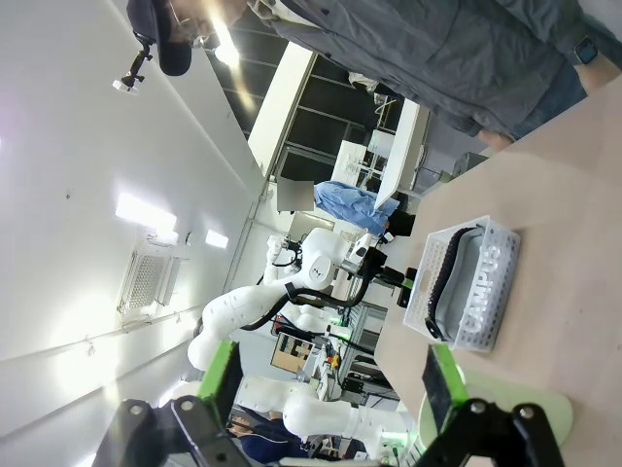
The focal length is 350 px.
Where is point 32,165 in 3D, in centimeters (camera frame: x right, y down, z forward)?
(-132.6, -38.3, 133.5)

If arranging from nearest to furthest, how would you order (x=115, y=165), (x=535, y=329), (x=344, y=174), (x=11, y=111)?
(x=535, y=329) → (x=11, y=111) → (x=115, y=165) → (x=344, y=174)

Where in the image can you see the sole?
(439,280)

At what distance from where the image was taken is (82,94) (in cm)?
149.6

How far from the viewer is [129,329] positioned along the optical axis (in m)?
2.61

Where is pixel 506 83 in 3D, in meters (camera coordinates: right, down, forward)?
(0.359, -0.286, 0.514)

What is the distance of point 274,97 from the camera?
4594 mm

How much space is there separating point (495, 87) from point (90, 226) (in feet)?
7.12

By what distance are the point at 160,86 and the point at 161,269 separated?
5.062ft

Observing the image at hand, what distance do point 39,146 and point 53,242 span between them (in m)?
0.56

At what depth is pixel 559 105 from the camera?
0.49 m

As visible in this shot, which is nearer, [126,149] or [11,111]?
[11,111]

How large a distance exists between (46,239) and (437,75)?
1941 millimetres

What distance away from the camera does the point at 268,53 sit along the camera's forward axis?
4446mm

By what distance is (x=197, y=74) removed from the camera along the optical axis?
2.48 meters

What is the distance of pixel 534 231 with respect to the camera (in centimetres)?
50.1

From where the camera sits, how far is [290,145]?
186.46 inches

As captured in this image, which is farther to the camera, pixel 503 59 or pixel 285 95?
pixel 285 95

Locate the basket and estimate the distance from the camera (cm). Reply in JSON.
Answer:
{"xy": [486, 282], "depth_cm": 48.9}
